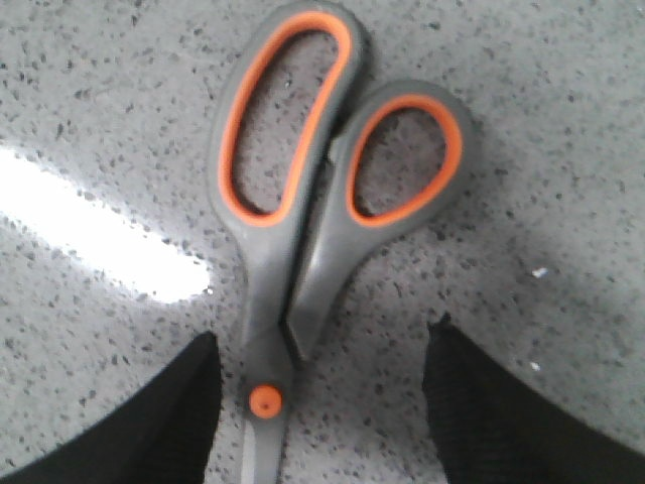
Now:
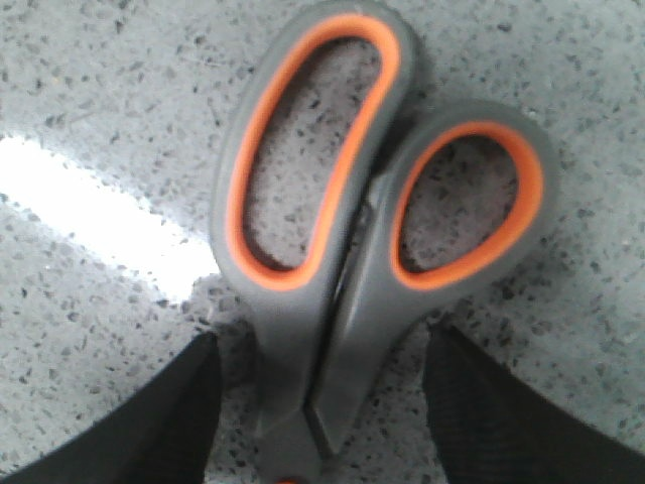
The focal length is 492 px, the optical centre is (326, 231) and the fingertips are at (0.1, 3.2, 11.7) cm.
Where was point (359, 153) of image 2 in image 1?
[321, 119]
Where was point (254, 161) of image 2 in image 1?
[240, 127]
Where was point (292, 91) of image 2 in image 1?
[270, 73]
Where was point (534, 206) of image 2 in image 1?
[457, 162]
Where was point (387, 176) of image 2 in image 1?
[344, 137]
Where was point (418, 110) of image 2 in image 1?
[369, 88]
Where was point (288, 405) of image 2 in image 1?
[267, 319]
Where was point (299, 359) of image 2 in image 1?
[275, 285]
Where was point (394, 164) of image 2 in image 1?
[349, 128]
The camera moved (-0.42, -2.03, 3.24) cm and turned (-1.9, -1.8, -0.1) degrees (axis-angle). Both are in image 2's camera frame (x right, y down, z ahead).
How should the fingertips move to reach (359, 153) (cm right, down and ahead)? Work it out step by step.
Same point in image 1: (321, 119)
Lens distortion: small
With the camera's turn undone = (321, 119) rotated by (1.9, 1.8, 0.1) degrees = (337, 102)
Shift in y = 102 - 153 = -51 px
Pixels from centre = 102 - 231 = -129 px
Depth = (focal length * move down - pixels from centre * move ahead) / shift = (492 * (-2.03) - (-129) * 3.24) / (-51) = (-998.76 - (-417.96)) / (-51) = -580.8 / (-51) = 11.4 cm
Right of the camera = (x - centre x) * depth / focal length = (359 - 326) * 11.4 / 492 = 0.8 cm
Down from the camera = (y - centre y) * depth / focal length = (153 - 231) * 11.4 / 492 = -1.8 cm
Offset = (right, down, depth) - fingertips = (0.8, -1.8, 11.4) - (0.1, 3.2, 11.7) = (0.7, -5.0, -0.3) cm
Would closing now pinch that exact spot? no
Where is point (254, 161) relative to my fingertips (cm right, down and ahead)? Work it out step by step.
Same point in image 1: (240, 127)
Lens distortion: small
With the camera's turn undone = (240, 127) rotated by (1.9, 1.8, 0.1) degrees = (255, 110)
Shift in y = 110 - 161 = -51 px
Pixels from centre = 110 - 231 = -121 px
Depth = (focal length * move down - pixels from centre * move ahead) / shift = (492 * (-2.03) - (-121) * 3.24) / (-51) = (-998.76 - (-392.04)) / (-51) = -606.72 / (-51) = 11.9 cm
Right of the camera = (x - centre x) * depth / focal length = (254 - 326) * 11.9 / 492 = -1.7 cm
Down from the camera = (y - centre y) * depth / focal length = (161 - 231) * 11.9 / 492 = -1.7 cm
Offset = (right, down, depth) - fingertips = (-1.7, -1.7, 11.9) - (0.1, 3.2, 11.7) = (-1.8, -4.9, 0.2) cm
Would closing now pinch that exact spot? no
